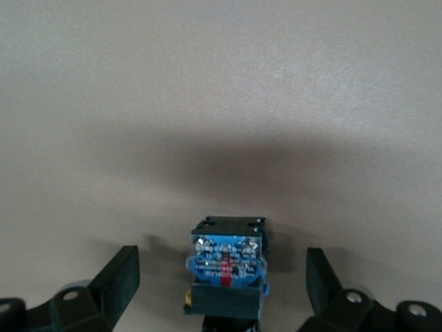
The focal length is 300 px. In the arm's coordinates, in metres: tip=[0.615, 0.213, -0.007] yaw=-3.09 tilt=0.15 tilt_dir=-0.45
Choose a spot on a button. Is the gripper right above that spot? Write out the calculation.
Button: pixel (226, 263)
Spot straight below the gripper: (225, 256)
Offset right in the picture ≈ 0.007 m
Offset up in the picture ≈ 0.012 m, after correcting for the viewing angle (in raw pixels, the point is below the landing spot)
Picture right, in the arm's axes = (cos(yaw), sin(yaw)) = (cos(-3.09), sin(-3.09)) = (-0.999, -0.052)
Picture up, in the arm's axes = (-sin(yaw), cos(yaw)) = (0.052, -0.999)
Move = offset right * picture right + offset up * picture up = 0.007 * (-0.999, -0.052) + 0.012 * (0.052, -0.999) = (-0.006, -0.012) m
New position = tip + move = (0.615, 0.213) + (-0.006, -0.012) = (0.609, 0.201) m
Distance to move = sqrt((-0.006)^2 + (-0.012)^2) = 0.013 m
Lined up (within 0.02 m)? 0.013 < 0.02, so yes
